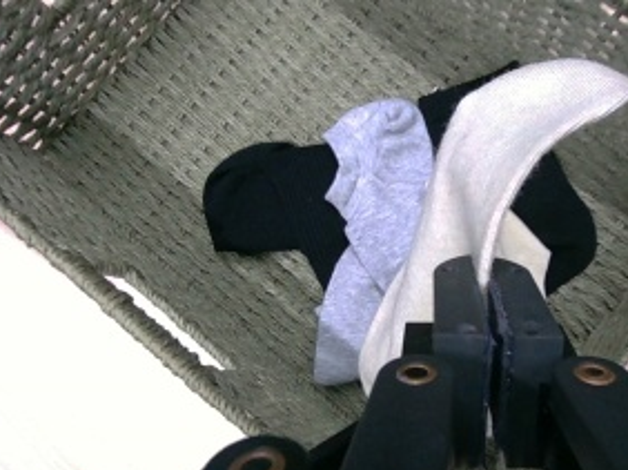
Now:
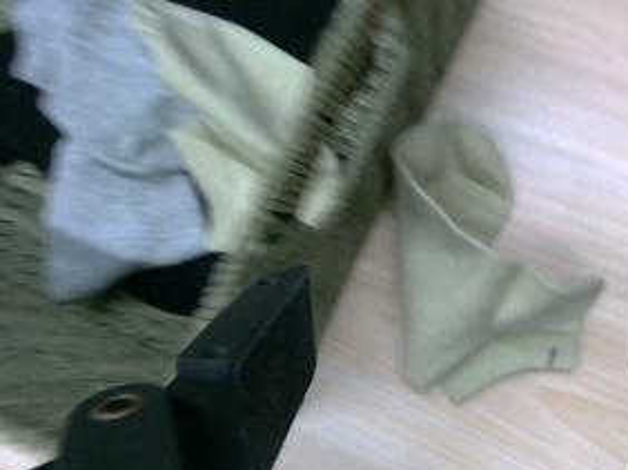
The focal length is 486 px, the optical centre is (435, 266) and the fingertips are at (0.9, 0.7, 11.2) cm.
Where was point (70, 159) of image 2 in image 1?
[359, 281]
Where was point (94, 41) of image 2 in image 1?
[388, 184]
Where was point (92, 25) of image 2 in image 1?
[388, 170]
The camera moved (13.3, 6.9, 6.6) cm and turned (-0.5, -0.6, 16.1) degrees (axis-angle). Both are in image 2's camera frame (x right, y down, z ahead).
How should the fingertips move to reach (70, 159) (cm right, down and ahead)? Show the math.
Same point in image 1: (359, 281)
Lens distortion: small
Corrected for the turn = (359, 281) rotated by (0.5, 0.6, -16.1) degrees = (371, 297)
Parallax in x = 371 - 70 = 301 px
Pixels from centre = 371 - 435 = -64 px
Depth = (focal length × move right - pixels from centre × move ahead) / parallax = (486 × 13.3 - (-64) × 6.6) / 301 = (6463.8 - (-422.4)) / 301 = 6886.2 / 301 = 22.9 cm
Right of the camera ≈ -17.4 cm
Down from the camera ≈ -5.1 cm
Offset = (right, down, depth) - fingertips = (-17.4, -5.1, 22.9) - (0.9, 0.7, 11.2) = (-18.3, -5.8, 11.7) cm
Is that point where the fingertips would close? no
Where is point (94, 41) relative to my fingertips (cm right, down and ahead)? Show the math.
Same point in image 1: (388, 184)
Lens distortion: small
Corrected for the turn = (388, 184) rotated by (0.5, 0.6, -16.1) degrees = (372, 195)
Parallax in x = 372 - 94 = 278 px
Pixels from centre = 372 - 435 = -63 px
Depth = (focal length × move right - pixels from centre × move ahead) / parallax = (486 × 13.3 - (-63) × 6.6) / 278 = (6463.8 - (-415.8)) / 278 = 6879.6 / 278 = 24.7 cm
Right of the camera ≈ -17.5 cm
Down from the camera ≈ -11.6 cm
Offset = (right, down, depth) - fingertips = (-17.5, -11.6, 24.7) - (0.9, 0.7, 11.2) = (-18.4, -12.3, 13.5) cm
Is that point where the fingertips would close? no
